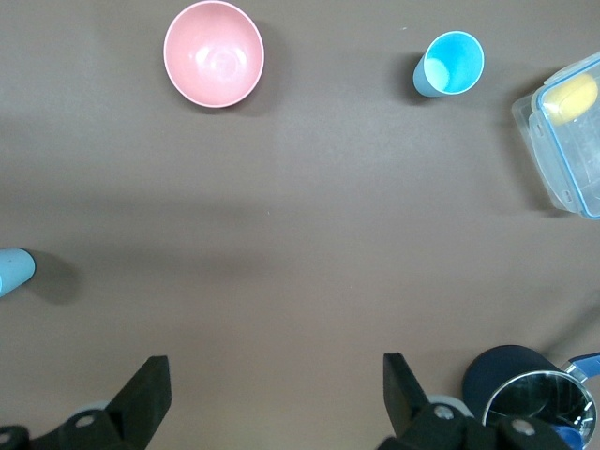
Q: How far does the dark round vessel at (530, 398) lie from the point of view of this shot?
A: I'd estimate 59 centimetres.
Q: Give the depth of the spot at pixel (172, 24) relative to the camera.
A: Maybe 47 centimetres.
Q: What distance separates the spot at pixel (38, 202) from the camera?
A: Maybe 57 centimetres.
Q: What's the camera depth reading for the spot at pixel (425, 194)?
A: About 56 centimetres.
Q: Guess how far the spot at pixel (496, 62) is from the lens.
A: The depth is 53 centimetres.
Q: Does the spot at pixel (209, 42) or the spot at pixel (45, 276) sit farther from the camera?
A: The spot at pixel (45, 276), I'd say.
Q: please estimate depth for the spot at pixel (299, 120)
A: 54 centimetres, roughly.
